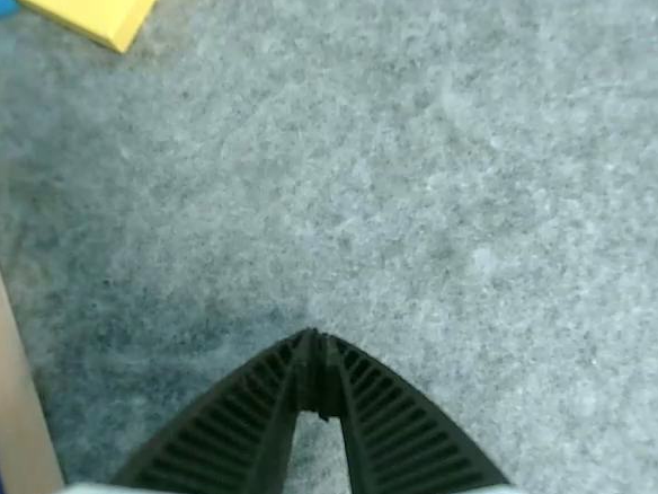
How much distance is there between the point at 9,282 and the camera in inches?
5.75

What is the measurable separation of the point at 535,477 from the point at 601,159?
0.09m

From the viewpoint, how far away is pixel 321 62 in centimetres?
14.7

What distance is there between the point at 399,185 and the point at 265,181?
38 mm

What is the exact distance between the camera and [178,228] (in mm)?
144

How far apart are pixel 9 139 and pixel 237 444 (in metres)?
0.12

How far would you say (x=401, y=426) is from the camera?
91mm

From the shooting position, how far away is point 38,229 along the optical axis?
147 millimetres

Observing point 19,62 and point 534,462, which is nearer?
point 534,462

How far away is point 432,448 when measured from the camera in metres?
0.09

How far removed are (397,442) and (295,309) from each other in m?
0.06

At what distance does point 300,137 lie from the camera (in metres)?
0.14

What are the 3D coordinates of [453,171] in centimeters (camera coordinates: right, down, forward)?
(3.5, -2.1, 14.0)

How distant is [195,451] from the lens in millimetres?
84

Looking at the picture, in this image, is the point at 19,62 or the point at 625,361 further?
the point at 19,62

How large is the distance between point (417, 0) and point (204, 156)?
7.6cm

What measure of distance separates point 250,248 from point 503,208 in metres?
0.07

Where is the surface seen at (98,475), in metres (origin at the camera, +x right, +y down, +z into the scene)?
(-0.060, 0.060, 0.137)

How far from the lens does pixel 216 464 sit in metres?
0.08

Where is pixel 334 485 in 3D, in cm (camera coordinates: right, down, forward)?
(0.1, 6.1, 13.1)
